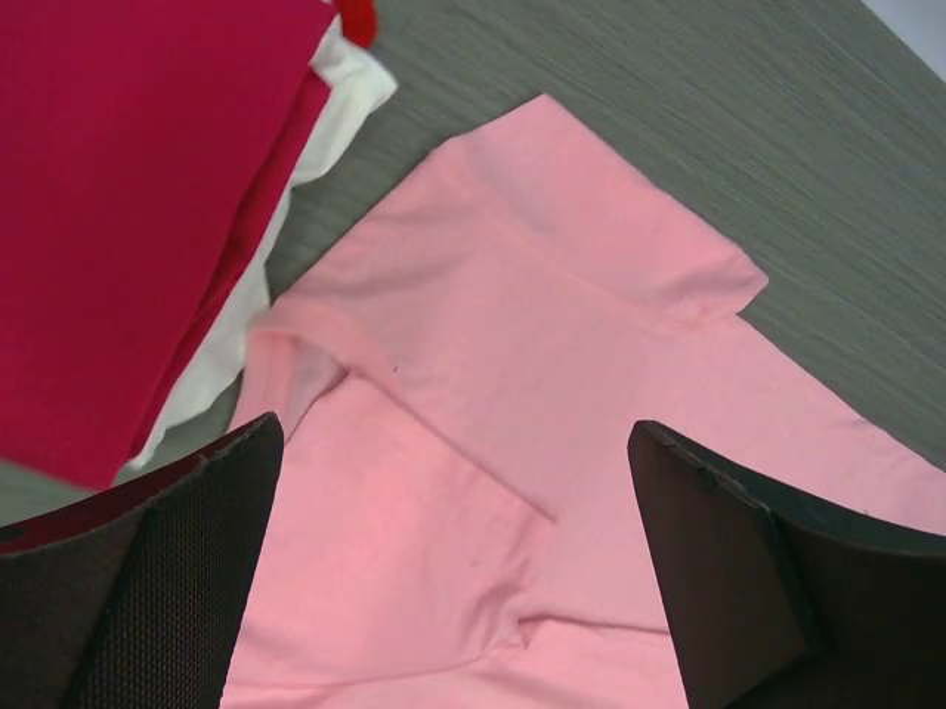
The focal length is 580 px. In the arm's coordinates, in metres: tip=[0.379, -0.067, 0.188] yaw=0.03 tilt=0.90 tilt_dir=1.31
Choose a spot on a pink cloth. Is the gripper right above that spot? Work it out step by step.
Pink cloth: at (529, 303)
Going straight down, the gripper lands at: (352, 383)
Offset right in the picture ≈ 0.103 m
Offset up in the picture ≈ 0.046 m
Picture right, in the arm's axes = (cos(yaw), sin(yaw)) = (cos(0.03), sin(0.03)) = (1.000, 0.030)
Picture up, in the arm's axes = (-sin(yaw), cos(yaw)) = (-0.030, 1.000)
Move = offset right × picture right + offset up × picture up = 0.103 × (1.000, 0.030) + 0.046 × (-0.030, 1.000) = (0.102, 0.049) m
Goal = tip + move = (0.379, -0.067) + (0.102, 0.049) = (0.481, -0.018) m
Length of the move = √(0.102² + 0.049²) = 0.113 m
Lined up (within 0.02 m)? 0.113 ≥ 0.02, so no
